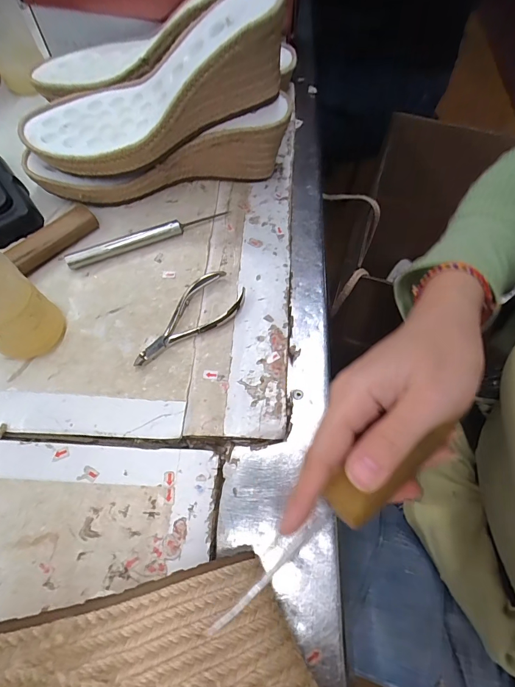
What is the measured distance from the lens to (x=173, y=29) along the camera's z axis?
309 mm

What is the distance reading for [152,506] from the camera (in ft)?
0.793

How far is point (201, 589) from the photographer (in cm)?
19.1

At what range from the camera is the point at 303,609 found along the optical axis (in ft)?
0.753

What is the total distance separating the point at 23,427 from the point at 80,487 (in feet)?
0.203

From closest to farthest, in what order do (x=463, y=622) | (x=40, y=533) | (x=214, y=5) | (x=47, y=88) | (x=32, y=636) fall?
(x=32, y=636)
(x=40, y=533)
(x=214, y=5)
(x=463, y=622)
(x=47, y=88)

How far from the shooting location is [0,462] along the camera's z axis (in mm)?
252

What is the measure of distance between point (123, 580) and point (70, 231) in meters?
0.272

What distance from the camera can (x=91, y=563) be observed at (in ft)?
0.746

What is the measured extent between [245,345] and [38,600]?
0.668 ft

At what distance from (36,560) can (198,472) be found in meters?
0.106

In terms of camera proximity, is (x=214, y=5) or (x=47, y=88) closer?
(x=214, y=5)

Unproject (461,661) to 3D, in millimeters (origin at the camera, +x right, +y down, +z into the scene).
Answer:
(172, 268, 298)

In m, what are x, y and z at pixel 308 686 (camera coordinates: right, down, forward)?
(0.025, 0.166, 0.174)

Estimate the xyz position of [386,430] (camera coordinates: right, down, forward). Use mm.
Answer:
(62, 42, 171)

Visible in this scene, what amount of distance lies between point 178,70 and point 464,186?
4.033ft

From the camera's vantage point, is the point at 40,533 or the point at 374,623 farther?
the point at 374,623

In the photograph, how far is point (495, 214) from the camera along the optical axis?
247mm

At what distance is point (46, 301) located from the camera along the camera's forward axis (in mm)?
271

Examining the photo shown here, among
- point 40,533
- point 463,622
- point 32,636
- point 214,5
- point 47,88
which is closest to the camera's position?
point 32,636

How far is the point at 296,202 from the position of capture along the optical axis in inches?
14.79

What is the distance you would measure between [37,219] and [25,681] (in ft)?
1.071
